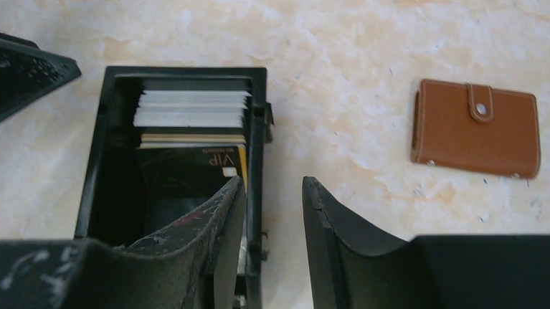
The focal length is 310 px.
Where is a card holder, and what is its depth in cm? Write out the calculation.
Position in the image: (475, 119)
Opposite edges: (414, 119), (539, 137)
Apparent size = √((539 − 414)² + (137 − 119)²) = 126 px
Actual size ≈ 10.7 cm
Depth = focal length × actual size / apparent size = 310 × 10.7 / 126 = 26.3 cm
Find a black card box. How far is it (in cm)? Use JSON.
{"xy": [114, 193], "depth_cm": 22.5}
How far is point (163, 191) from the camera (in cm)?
27.2
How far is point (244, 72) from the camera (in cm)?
22.2
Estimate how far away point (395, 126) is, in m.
0.292
